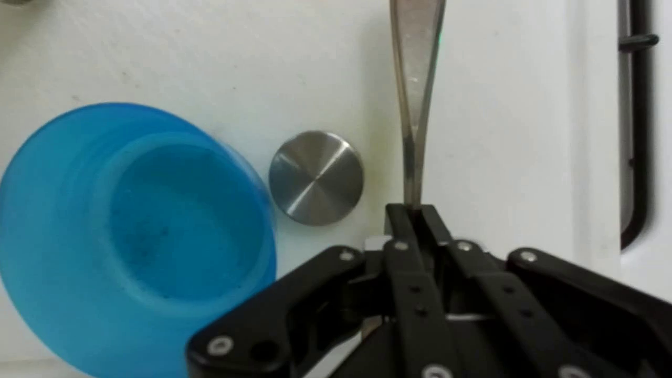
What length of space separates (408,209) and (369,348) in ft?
0.280

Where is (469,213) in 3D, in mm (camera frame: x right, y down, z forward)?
(64, 11, 188)

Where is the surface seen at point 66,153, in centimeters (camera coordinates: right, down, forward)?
(-12.0, -1.6, 17.0)

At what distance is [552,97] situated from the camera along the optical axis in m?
0.177

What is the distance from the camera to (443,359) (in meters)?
0.072

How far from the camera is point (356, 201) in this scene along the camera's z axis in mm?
181

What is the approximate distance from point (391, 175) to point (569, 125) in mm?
85

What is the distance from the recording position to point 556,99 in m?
0.177

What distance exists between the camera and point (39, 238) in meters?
0.171

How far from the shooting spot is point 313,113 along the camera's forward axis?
0.187 metres

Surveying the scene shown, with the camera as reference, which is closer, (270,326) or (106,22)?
(270,326)

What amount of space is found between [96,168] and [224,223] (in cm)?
6.3

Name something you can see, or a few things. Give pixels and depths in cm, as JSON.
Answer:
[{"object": "spoon", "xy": [416, 94], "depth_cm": 15.7}, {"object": "bowl", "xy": [67, 220], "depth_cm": 17.8}]

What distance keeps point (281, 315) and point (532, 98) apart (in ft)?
0.499

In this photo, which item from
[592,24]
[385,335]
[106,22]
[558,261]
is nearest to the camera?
[385,335]

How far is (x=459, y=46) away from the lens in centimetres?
17.7

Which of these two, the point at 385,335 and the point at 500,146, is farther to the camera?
the point at 500,146

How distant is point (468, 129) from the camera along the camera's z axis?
0.597ft
